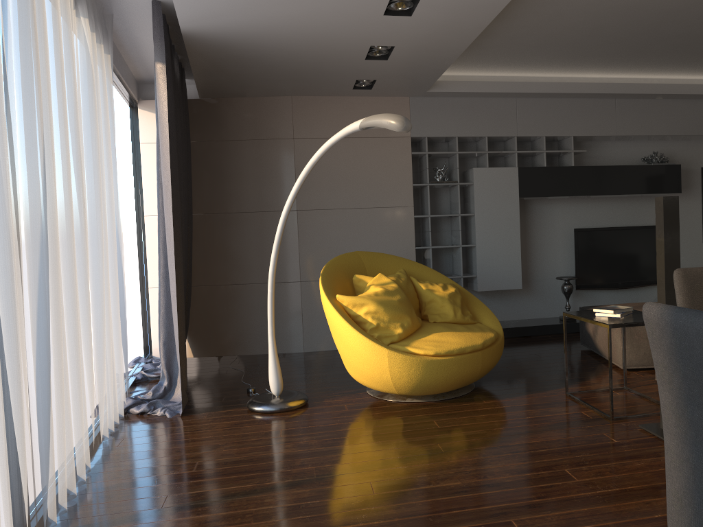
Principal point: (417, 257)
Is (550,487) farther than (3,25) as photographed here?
Yes

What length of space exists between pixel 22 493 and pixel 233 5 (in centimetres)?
272

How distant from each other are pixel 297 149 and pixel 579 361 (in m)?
3.27

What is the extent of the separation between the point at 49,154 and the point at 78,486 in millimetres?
1541

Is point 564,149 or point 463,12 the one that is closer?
point 463,12

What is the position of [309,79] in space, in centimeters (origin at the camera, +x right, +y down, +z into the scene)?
(-94, -155, 527)

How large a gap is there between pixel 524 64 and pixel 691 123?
2.29 metres

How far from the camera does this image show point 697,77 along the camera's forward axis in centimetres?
654

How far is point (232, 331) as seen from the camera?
5896 mm

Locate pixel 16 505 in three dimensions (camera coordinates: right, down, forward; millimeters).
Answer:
(-1354, 835, 2034)

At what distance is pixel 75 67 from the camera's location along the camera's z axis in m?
3.22

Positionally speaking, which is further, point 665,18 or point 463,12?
point 665,18

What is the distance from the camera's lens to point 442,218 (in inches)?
258

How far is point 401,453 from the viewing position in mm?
3108

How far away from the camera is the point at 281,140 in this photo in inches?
230

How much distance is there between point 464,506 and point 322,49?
3335mm

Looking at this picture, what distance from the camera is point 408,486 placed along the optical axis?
269 cm

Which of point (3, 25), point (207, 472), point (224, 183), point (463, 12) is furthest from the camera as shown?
point (224, 183)

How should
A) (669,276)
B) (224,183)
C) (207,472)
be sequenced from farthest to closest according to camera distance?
(224,183) > (669,276) > (207,472)

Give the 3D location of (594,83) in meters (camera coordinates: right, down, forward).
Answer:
(1.83, -1.80, 6.24)

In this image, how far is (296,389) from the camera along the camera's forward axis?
4501 millimetres

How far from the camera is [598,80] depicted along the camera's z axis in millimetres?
6380

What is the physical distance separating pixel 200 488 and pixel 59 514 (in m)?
0.56
